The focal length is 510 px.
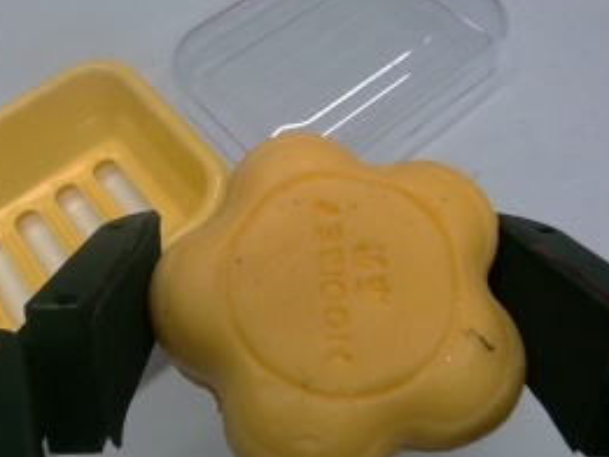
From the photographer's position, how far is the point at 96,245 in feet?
0.266

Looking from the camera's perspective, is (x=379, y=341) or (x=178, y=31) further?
(x=178, y=31)

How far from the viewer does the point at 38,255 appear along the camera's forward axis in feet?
0.599

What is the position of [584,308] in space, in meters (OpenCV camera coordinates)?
(0.039, 0.011, 0.073)

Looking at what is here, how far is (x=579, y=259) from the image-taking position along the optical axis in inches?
3.15

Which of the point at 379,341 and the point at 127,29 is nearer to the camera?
the point at 379,341

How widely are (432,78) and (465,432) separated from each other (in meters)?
0.184

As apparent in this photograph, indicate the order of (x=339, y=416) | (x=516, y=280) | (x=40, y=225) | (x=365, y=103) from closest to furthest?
(x=339, y=416) < (x=516, y=280) < (x=40, y=225) < (x=365, y=103)

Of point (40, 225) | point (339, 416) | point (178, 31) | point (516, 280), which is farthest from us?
point (178, 31)

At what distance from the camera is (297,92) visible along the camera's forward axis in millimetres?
224

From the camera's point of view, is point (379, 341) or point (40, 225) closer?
point (379, 341)

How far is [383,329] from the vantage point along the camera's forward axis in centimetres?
7.2

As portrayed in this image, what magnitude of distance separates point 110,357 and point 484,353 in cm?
5.3

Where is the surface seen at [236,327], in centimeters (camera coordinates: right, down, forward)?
(-1.0, 1.4, 7.1)

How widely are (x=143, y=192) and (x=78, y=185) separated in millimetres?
27

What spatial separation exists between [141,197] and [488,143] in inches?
5.52

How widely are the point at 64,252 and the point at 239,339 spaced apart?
13.8 cm

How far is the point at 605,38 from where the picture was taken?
23.4cm

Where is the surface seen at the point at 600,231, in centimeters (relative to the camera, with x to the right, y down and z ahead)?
(10.7, 0.1, 19.0)

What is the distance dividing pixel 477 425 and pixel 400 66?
0.615 feet

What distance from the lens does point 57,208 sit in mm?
189

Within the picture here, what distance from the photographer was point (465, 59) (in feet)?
0.756

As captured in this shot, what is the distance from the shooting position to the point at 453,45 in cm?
23.5
